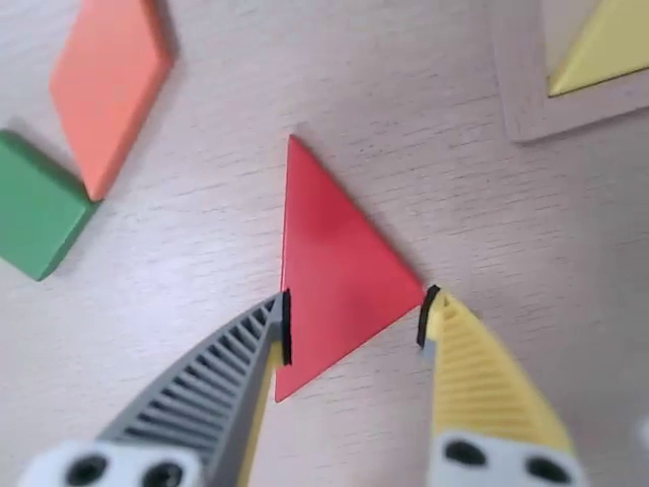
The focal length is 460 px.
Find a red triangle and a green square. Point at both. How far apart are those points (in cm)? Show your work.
Red triangle: pixel (350, 284), depth: about 15.2 cm
Green square: pixel (46, 207), depth: about 14.2 cm
Offset in the image plane: about 9.8 cm
Depth offset = 15.2 - 14.2 = 1.0 cm
Total distance = sqrt(offset in the image plane^2 + depth offset^2) = sqrt(9.8^2 + 1.0^2) = 9.9 cm
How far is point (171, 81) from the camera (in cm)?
13.6
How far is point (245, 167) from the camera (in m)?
0.14
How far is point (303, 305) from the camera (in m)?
0.16
